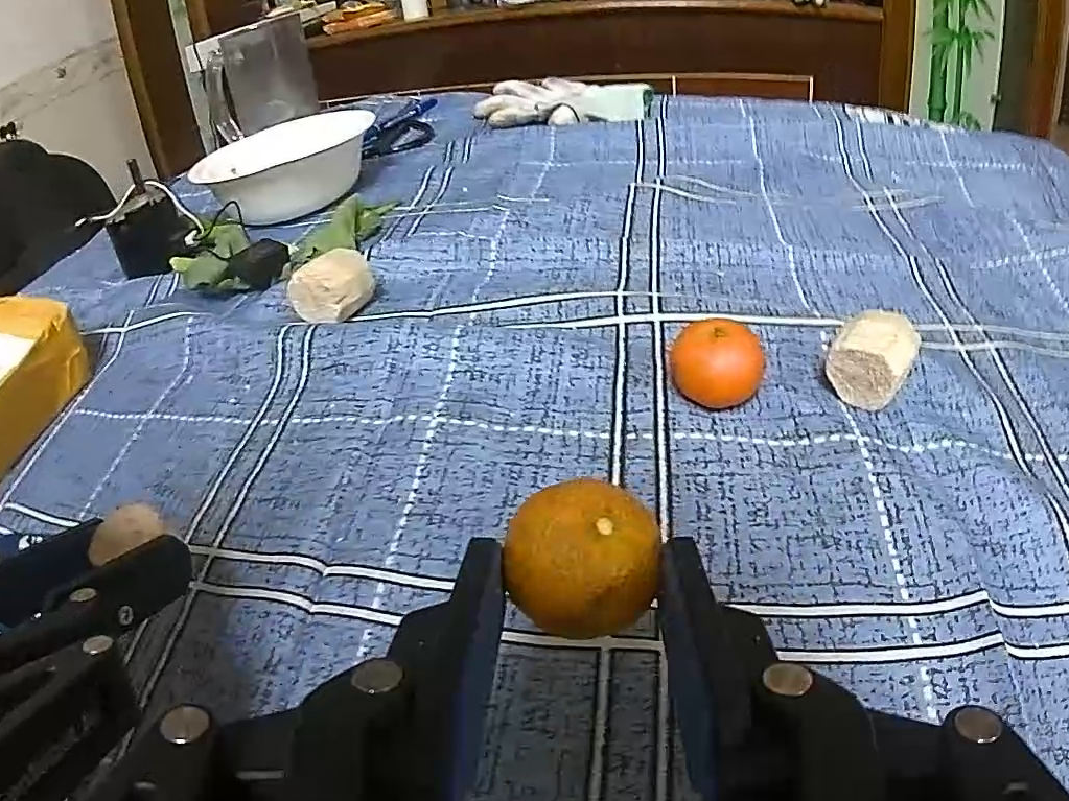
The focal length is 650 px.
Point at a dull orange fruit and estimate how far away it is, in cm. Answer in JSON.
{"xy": [582, 557], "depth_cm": 11.0}
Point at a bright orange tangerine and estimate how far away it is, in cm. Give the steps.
Position in the image: (717, 361)
Endpoints: (667, 364), (766, 364)
Span in the image = 766 - 667 = 99 px
Physical span ≈ 3.6 cm
Depth = focal length × physical span / span in the image = 650 × 3.6 / 99 = 23.6 cm
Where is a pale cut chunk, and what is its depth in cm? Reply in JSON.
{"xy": [872, 358], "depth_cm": 21.4}
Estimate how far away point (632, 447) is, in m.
0.22
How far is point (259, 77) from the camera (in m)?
0.47
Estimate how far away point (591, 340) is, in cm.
27.1
